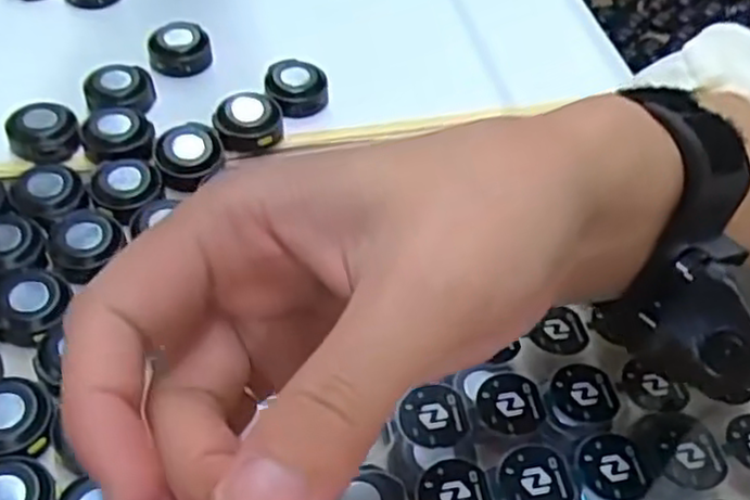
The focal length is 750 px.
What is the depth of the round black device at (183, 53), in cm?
36.5
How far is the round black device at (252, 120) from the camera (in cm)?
33.7
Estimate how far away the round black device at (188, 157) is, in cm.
32.4
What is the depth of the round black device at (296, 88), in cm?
35.1
